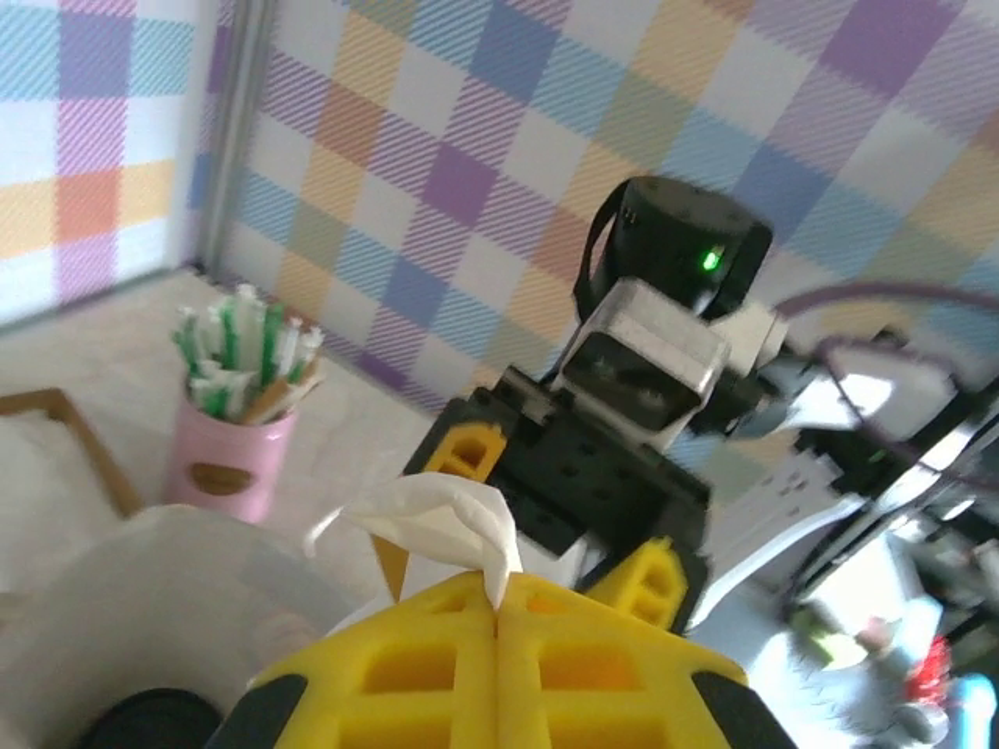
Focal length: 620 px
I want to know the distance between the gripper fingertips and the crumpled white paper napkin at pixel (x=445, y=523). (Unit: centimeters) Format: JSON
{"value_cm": 1.6}

